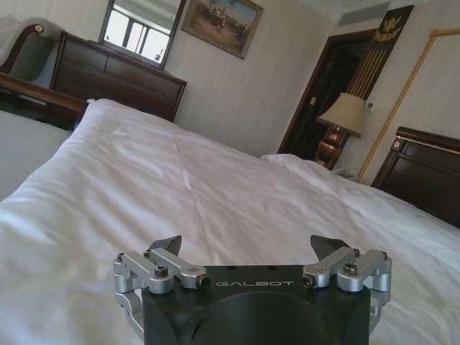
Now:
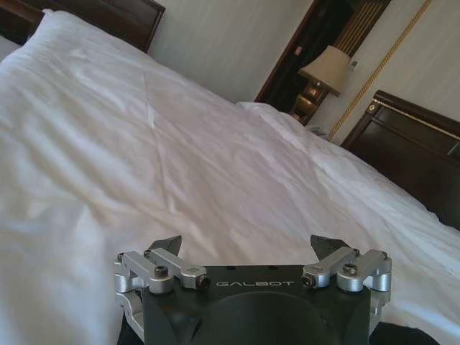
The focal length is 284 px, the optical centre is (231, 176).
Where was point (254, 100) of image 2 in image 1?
[277, 151]
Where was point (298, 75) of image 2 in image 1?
[316, 123]
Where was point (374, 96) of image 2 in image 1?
[397, 133]
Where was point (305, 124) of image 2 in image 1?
[331, 169]
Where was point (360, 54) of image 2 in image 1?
[374, 96]
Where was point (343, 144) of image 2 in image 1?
[374, 184]
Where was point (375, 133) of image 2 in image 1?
[406, 169]
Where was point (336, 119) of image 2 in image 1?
[361, 160]
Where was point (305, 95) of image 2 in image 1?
[326, 141]
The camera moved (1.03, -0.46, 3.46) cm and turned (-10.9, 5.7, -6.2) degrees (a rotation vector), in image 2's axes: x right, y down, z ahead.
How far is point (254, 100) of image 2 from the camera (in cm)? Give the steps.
Match in image 1: (277, 151)
Lens distortion: small
Corrected for the turn = (277, 151) rotated by (10.9, -5.7, 6.2) degrees = (255, 99)
Disparity in x = 255 - 254 = 1 px, too small to triangulate
Depth ≈ 387.7 cm
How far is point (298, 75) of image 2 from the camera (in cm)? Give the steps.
Match in image 1: (316, 123)
Lens distortion: small
Corrected for the turn = (316, 123) rotated by (10.9, -5.7, 6.2) degrees = (298, 75)
Disparity in x = 298 - 298 = 0 px, too small to triangulate
Depth ≈ 366.2 cm
